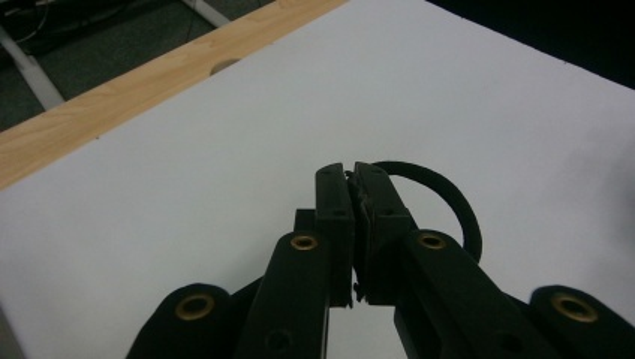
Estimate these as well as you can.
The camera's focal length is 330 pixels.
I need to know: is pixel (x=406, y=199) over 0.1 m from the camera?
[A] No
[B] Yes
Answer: B
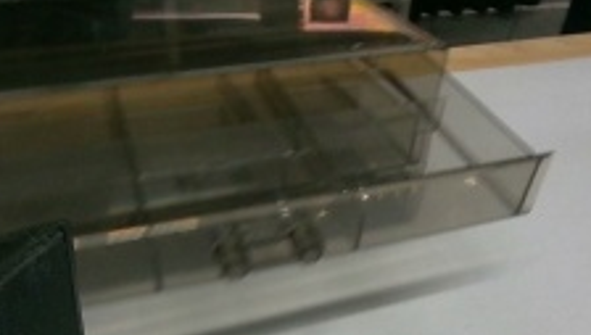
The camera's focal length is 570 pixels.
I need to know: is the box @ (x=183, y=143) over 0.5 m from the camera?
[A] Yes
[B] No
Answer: B
